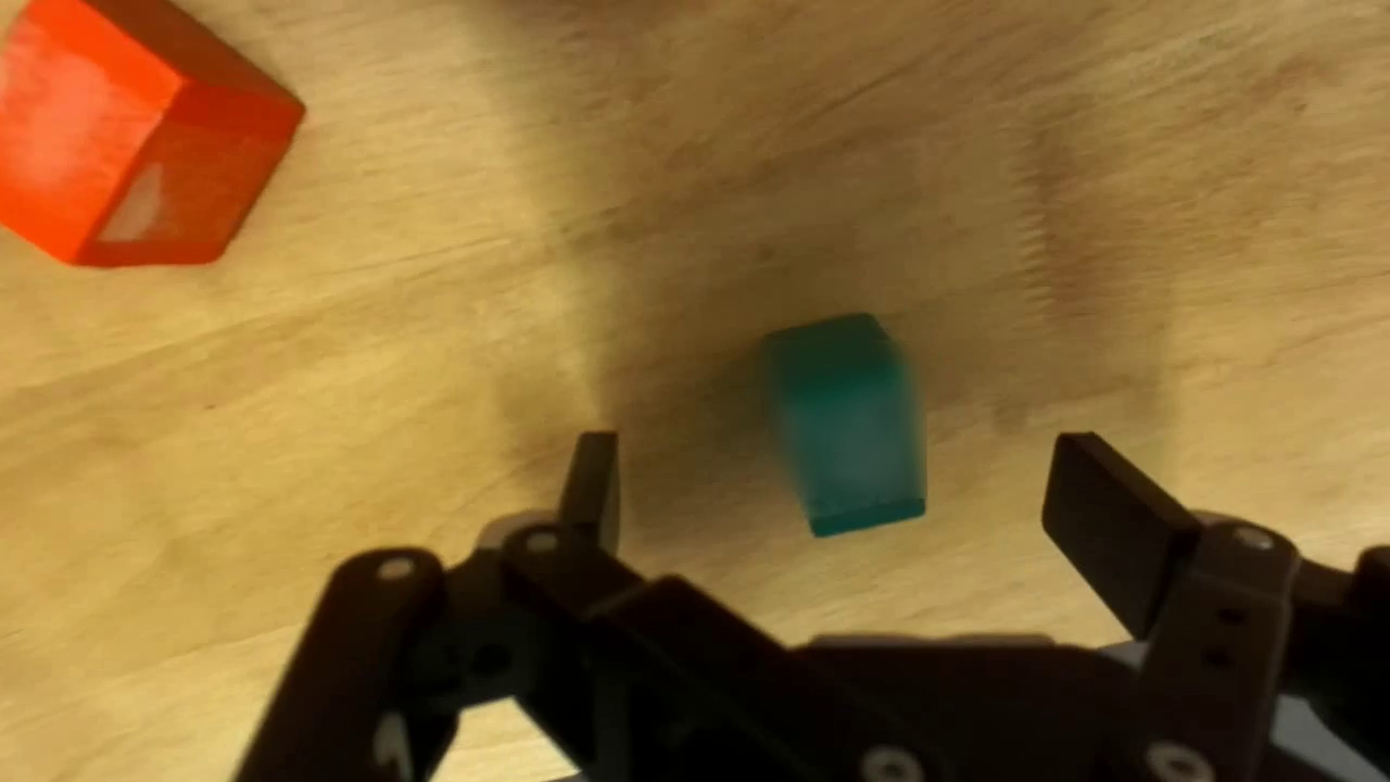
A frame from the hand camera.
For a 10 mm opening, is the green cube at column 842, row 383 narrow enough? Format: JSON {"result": false}
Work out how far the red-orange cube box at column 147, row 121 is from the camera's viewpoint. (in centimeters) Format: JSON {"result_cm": 12.8}
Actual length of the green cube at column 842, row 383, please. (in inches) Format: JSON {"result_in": 1.7}
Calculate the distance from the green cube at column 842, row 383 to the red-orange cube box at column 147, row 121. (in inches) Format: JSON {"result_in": 4.9}
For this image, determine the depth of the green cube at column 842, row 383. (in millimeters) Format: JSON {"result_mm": 148}
